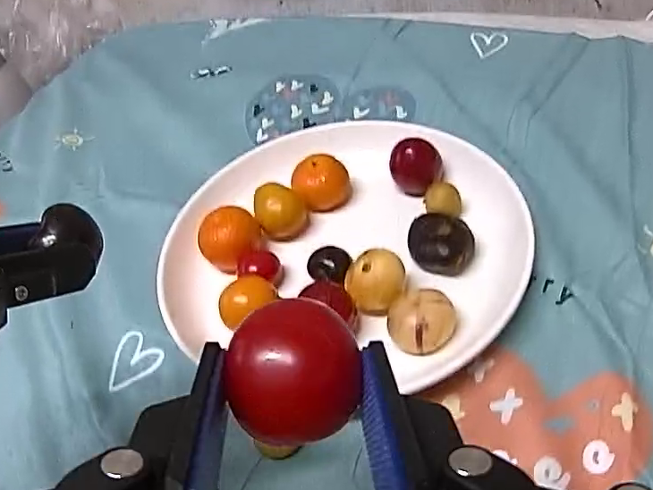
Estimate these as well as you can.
Prompt: Compared with the white oval plate located at (486, 296), is the red fruit located at (292, 360) closer to the camera or farther from it?
Response: closer

Prompt: Keeping the red fruit located at (292, 360) where it is, which way must the white oval plate located at (486, 296) be moved to reach it, right or left?
Response: left

Prompt: Does the red fruit located at (292, 360) have a width larger than 5 cm? Reply YES or NO.
Response: NO

